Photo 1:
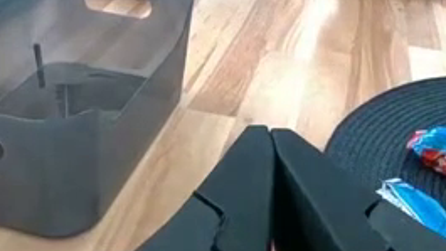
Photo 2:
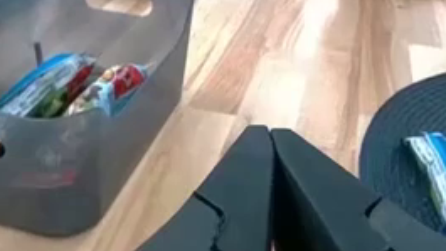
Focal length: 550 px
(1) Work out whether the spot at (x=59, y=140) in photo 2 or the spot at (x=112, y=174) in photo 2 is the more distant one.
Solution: The spot at (x=112, y=174) in photo 2 lies farther out.
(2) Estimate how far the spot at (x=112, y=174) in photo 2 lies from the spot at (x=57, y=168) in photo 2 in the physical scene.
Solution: It's about 4.3cm.
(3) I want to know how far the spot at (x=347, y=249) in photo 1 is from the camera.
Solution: I'd estimate 6.3cm.
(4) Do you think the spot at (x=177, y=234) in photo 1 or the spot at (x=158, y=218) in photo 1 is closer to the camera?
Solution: The spot at (x=177, y=234) in photo 1 sits closer.
